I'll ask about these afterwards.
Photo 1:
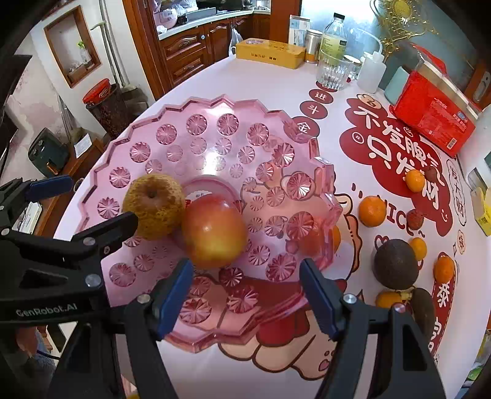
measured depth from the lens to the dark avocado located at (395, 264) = 150 millimetres.
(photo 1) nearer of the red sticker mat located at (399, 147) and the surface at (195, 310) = The surface at (195, 310).
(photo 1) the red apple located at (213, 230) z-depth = 155 millimetres.
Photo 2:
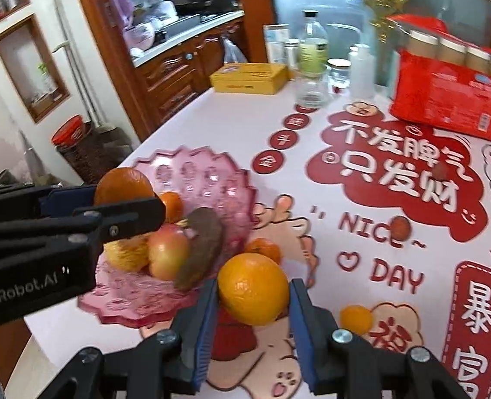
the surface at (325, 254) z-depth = 318 millimetres.
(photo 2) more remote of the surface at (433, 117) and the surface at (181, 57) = The surface at (181, 57).
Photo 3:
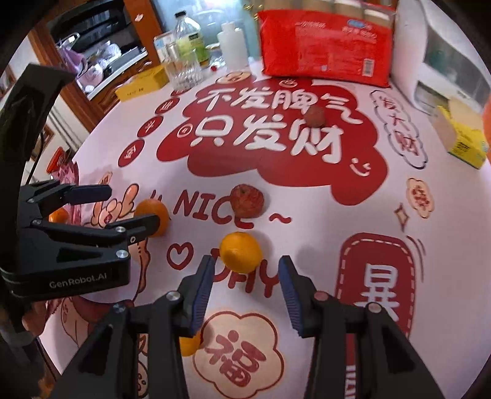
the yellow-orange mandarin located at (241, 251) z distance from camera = 143 millimetres.
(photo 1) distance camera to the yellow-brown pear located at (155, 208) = 159 millimetres.
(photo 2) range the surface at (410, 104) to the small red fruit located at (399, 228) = 312 millimetres.
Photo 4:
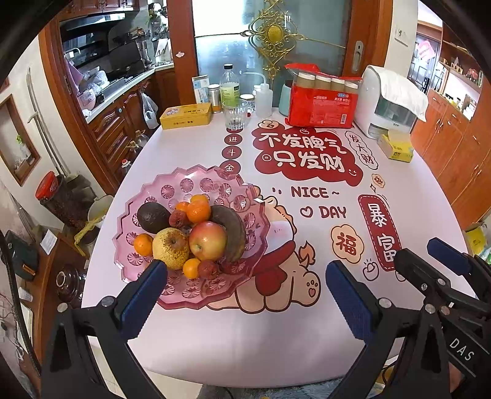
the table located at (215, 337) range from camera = 254 millimetres.
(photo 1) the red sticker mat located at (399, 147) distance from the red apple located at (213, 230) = 403 millimetres.
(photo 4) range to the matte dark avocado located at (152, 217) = 309 millimetres.
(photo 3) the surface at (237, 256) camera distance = 143 millimetres.
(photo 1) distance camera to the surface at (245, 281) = 165 millimetres.
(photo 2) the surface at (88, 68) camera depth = 1148 millimetres.
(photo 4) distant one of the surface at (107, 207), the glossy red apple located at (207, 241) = The surface at (107, 207).
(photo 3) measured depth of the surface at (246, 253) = 143 millimetres.
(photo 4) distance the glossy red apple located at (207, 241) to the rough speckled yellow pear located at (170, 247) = 62 millimetres.
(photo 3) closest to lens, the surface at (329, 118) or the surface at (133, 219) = The surface at (133, 219).
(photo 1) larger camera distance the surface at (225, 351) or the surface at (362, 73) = The surface at (362, 73).
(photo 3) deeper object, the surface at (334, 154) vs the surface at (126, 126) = The surface at (126, 126).
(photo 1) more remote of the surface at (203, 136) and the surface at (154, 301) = The surface at (203, 136).
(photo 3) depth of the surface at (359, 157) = 196 millimetres.
